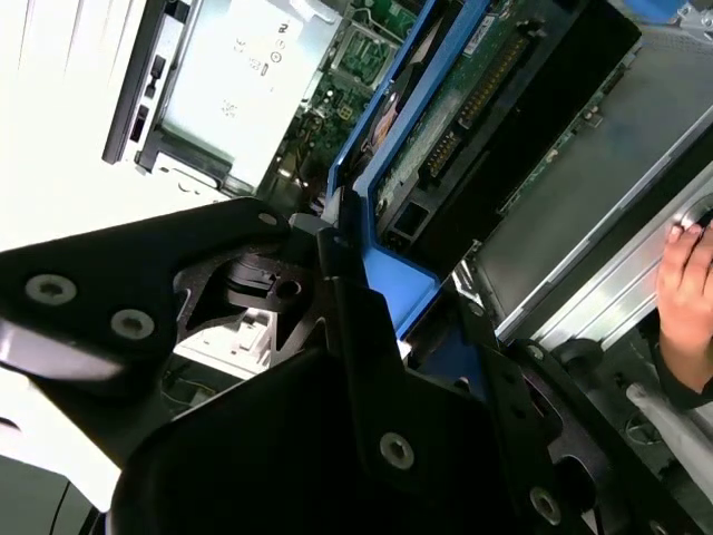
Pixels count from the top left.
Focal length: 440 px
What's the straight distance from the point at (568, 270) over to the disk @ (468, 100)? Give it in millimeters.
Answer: Best guess: 267 mm.
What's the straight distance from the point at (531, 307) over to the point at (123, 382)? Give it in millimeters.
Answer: Best guess: 351 mm.
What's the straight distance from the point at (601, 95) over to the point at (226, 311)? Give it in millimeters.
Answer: Best guess: 448 mm.
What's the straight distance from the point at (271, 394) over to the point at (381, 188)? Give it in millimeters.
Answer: Best guess: 100 mm.
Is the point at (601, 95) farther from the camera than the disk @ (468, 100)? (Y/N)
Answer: Y
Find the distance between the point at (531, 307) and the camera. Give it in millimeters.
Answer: Maybe 365 mm.
